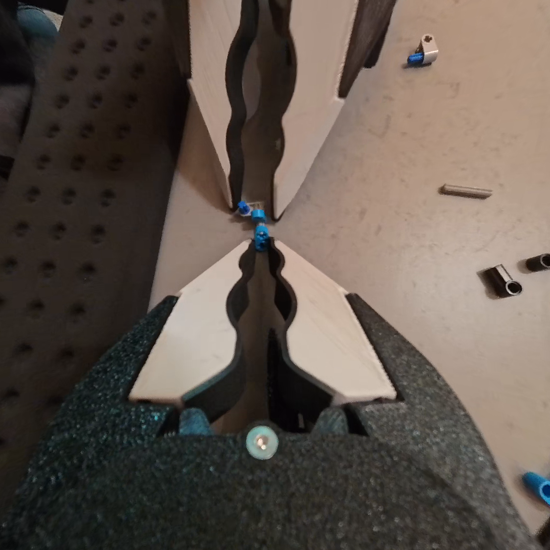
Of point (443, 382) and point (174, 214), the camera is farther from point (174, 214).
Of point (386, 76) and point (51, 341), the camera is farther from point (386, 76).
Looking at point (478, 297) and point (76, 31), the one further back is point (76, 31).
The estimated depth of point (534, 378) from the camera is 13.1 centimetres.
